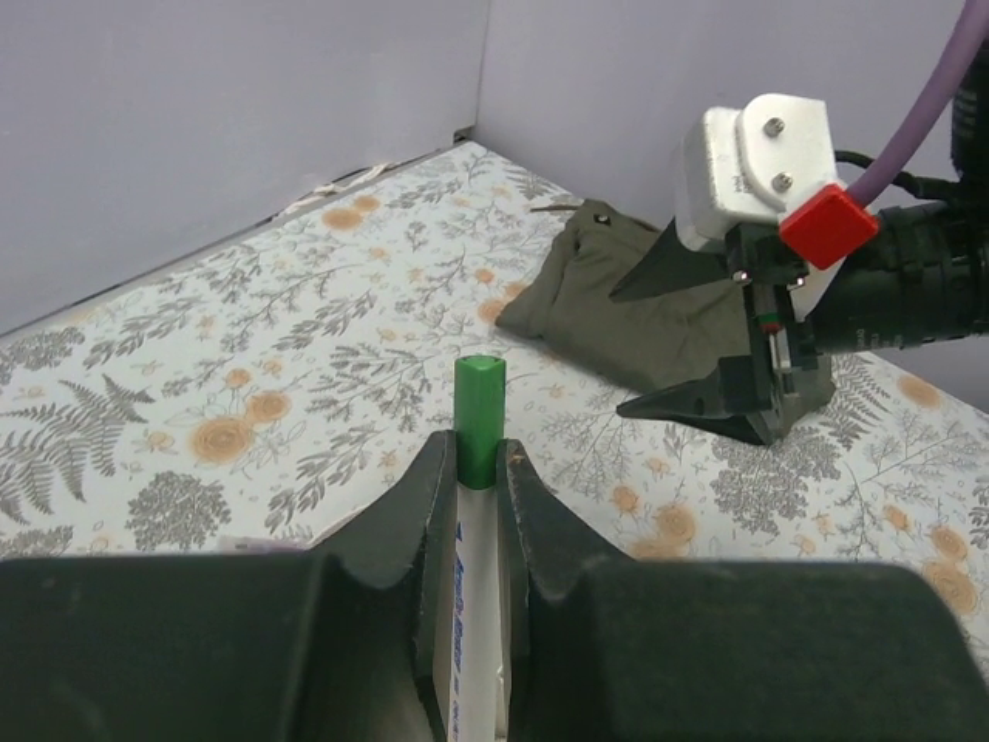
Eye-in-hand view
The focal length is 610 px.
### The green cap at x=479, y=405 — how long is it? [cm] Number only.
3.3

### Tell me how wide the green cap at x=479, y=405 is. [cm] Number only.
1.2

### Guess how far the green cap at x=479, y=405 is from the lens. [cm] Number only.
14.3

